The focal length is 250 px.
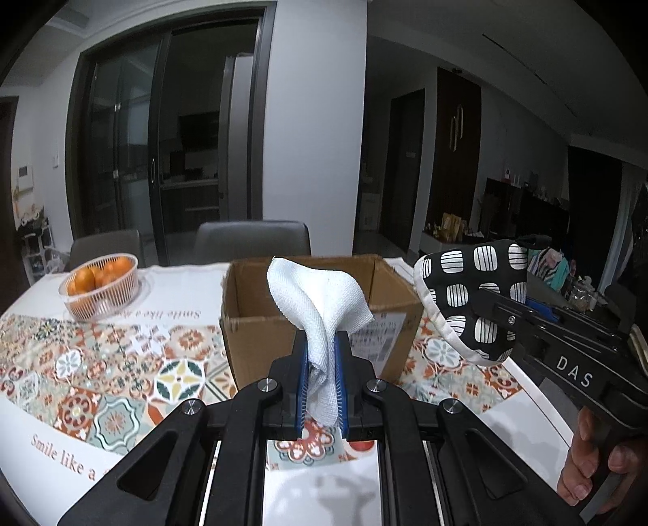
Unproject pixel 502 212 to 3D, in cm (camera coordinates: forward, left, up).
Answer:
(236.5, -220.4, 76.5)

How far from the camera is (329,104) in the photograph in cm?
121.3

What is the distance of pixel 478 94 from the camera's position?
187.6 centimetres

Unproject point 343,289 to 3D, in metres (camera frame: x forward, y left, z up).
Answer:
(0.140, -0.013, -0.008)

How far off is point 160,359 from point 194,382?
0.089 meters

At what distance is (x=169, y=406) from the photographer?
0.266 meters

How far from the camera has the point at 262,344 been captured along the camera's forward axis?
9.59 inches

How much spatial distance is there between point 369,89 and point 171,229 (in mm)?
3532

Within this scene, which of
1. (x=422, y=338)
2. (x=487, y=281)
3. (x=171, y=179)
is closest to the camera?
(x=487, y=281)

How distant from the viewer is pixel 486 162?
227.4 cm

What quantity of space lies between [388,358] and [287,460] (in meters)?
0.181

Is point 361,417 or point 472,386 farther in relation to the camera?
point 472,386

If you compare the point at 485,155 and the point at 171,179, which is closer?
the point at 485,155

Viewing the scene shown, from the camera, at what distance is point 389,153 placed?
10.610 ft

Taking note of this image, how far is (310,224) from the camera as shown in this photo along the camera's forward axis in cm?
153.1

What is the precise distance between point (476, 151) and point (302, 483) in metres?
3.162

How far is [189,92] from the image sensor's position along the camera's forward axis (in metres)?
2.408

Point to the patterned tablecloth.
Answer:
(81,376)
